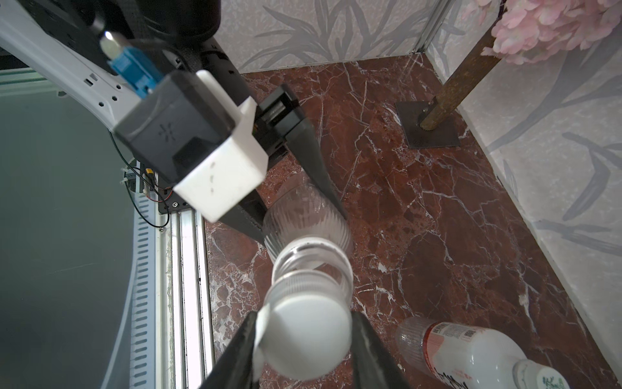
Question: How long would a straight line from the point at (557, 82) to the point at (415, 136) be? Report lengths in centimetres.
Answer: 26.7

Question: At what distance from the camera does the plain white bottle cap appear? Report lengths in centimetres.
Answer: 8.0

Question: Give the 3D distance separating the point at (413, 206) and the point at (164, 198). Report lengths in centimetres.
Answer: 54.0

